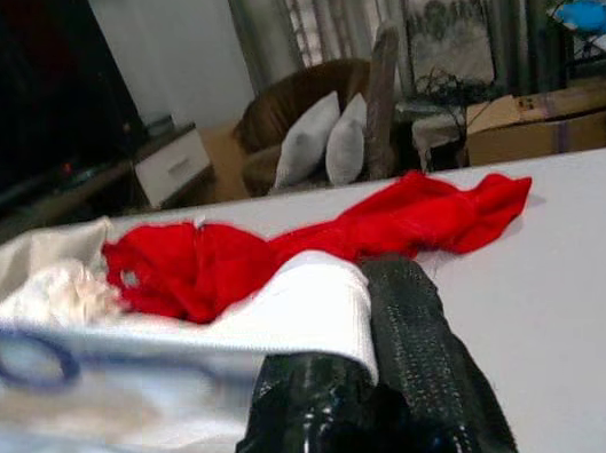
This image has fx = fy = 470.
[INFO] the point at column 547, row 299 camera distance (cm): 40.7
[INFO] closer to camera (the point at column 80, row 233 vs the point at column 140, row 237): point at column 140, row 237
[INFO] distance camera to the point at column 259, row 239 (cm): 55.9
[INFO] camera-to-point at column 601, row 8 distance (cm): 124.5
